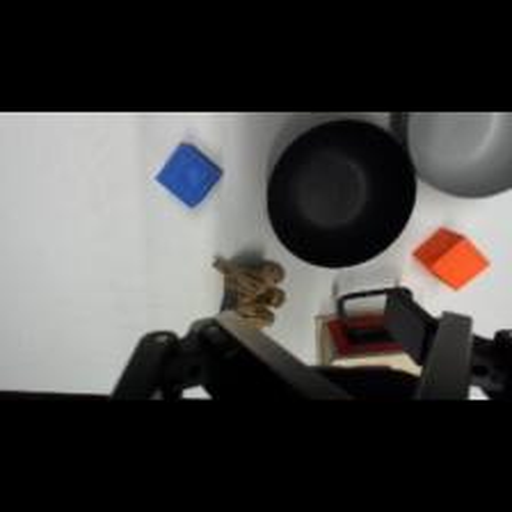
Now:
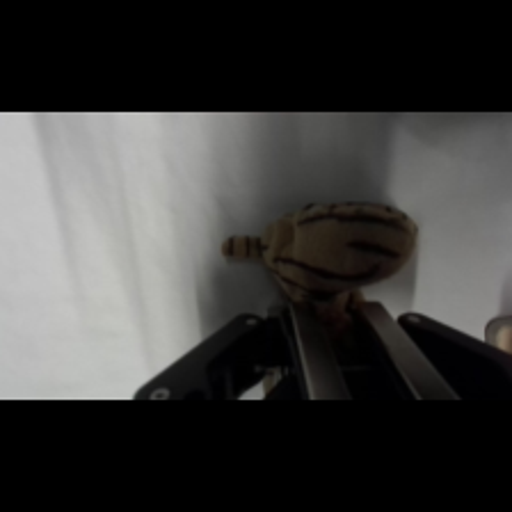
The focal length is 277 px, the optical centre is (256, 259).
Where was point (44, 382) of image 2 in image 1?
[126, 323]
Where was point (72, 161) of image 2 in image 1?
[155, 238]
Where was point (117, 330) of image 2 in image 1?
[162, 304]
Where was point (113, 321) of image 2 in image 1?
[161, 300]
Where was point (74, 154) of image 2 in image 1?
[156, 236]
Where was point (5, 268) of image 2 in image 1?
[119, 274]
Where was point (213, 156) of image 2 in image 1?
[210, 243]
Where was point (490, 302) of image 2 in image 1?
[314, 308]
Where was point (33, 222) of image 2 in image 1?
[135, 258]
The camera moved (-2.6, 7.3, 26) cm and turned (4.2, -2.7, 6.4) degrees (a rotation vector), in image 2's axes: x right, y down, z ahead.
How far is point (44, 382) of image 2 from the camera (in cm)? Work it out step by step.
In image 1: (126, 323)
Lens distortion: small
Corrected for the turn = (126, 323) rotated by (-4.2, 2.7, -6.4) degrees = (148, 357)
Parallax in x = 148 - 44 = 104 px
Pixels from centre = 148 - 256 = -108 px
Depth = (focal length * move right - pixels from centre * move ahead) / parallax = (277 * (-2.6) - (-108) * 26) / 104 = (-720.2 - (-2808)) / 104 = 2087.8 / 104 = 20.1 cm
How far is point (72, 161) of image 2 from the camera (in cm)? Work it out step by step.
In image 1: (155, 238)
Lens distortion: small
Corrected for the turn = (155, 238) rotated by (-4.2, 2.7, -6.4) degrees = (169, 269)
Parallax in y = 269 - 161 = 108 px
Pixels from centre = 269 - 259 = 10 px
Depth = (focal length * move down - pixels from centre * move ahead) / parallax = (277 * 7.3 - 10 * 26) / 108 = (2022.1 - 260) / 108 = 1762.1 / 108 = 16.3 cm
